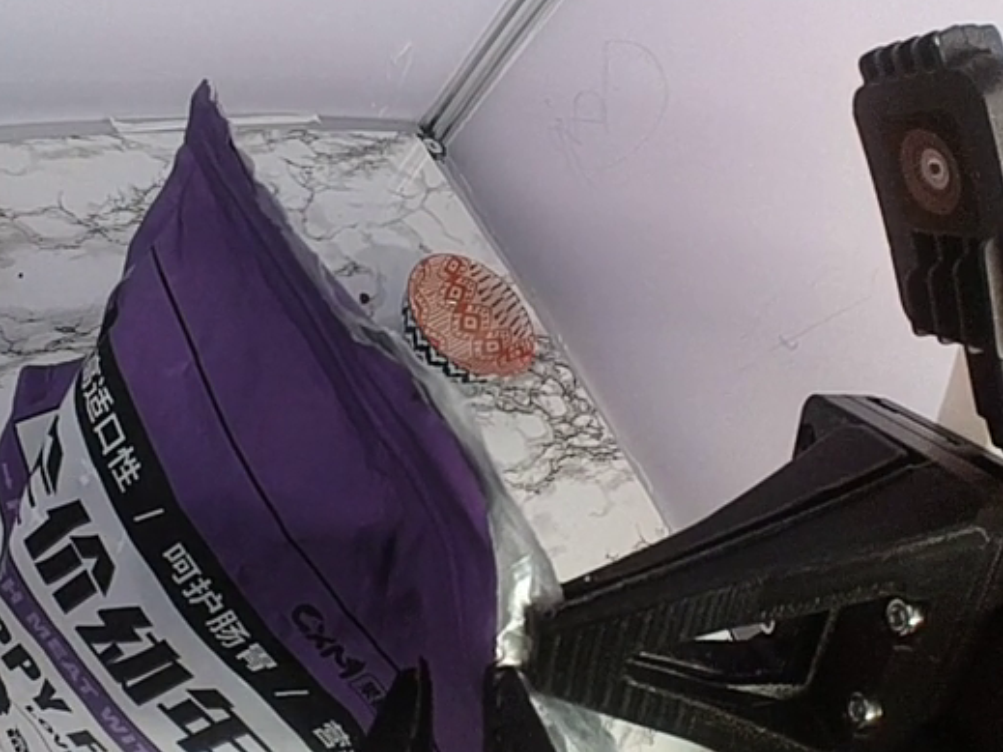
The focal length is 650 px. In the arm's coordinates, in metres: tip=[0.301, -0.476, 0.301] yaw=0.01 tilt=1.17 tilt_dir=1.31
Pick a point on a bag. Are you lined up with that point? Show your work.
Bag: at (230, 524)
Where the gripper would land if it went straight down: (328, 719)
Error right in the image ≈ -0.032 m
Error up in the image ≈ 0.035 m
Image right, in the arm's axes = (cos(yaw), sin(yaw)) = (cos(0.01), sin(0.01)) = (1.000, 0.010)
Image up, in the arm's axes = (-sin(yaw), cos(yaw)) = (-0.010, 1.000)
Move = error right × image right + error up × image up = -0.032 × (1.000, 0.010) + 0.035 × (-0.010, 1.000) = (-0.032, 0.035) m
Goal = tip + move = (0.301, -0.476) + (-0.032, 0.035) = (0.269, -0.441) m
Length of the move = √((-0.032)² + 0.035²) = 0.047 m
Lined up (within 0.02 m)? 0.047 ≥ 0.02, so no
